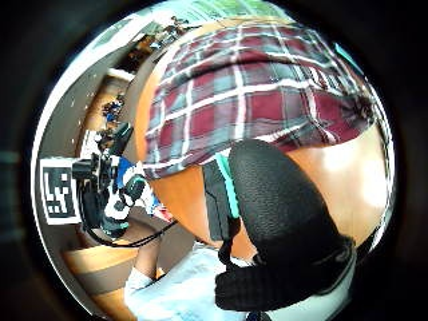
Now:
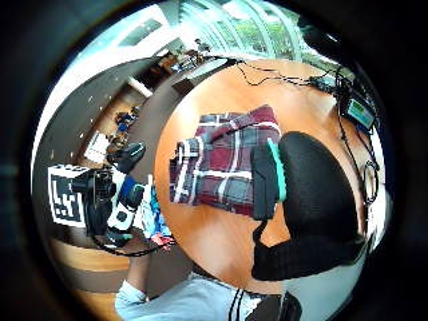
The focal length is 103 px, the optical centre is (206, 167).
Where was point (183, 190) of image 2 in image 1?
moved
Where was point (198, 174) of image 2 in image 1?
moved
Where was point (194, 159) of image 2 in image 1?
moved
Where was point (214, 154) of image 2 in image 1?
moved
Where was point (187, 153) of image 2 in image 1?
moved
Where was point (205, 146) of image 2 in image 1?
moved
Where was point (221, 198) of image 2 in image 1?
moved
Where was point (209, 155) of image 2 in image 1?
moved
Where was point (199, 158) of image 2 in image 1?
moved
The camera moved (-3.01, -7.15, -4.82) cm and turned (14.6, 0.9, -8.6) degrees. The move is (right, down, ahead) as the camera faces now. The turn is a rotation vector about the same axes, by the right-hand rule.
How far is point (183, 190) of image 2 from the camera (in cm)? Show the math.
In image 1: it moved, so can't triangulate
Depth by eye ≈ 24.8 cm
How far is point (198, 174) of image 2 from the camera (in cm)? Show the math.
In image 1: it moved, so can't triangulate
Depth by eye ≈ 24.2 cm
